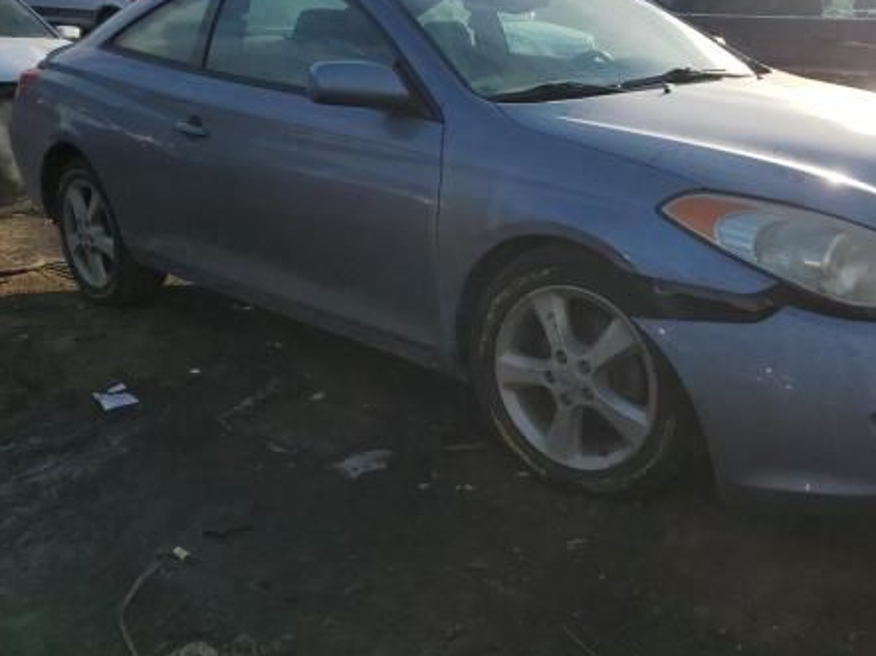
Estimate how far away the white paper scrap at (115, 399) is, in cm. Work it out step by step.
Edges: (98, 406), (132, 392)
True span ~ 13.1 cm
Span in the image = sqrt((132 - 98)**2 + (406 - 392)**2) = 37 px
Focal length ~ 1040 px
Depth = focal length * true span / span in the image = 1040 * 13.1 / 37 = 368.2 cm
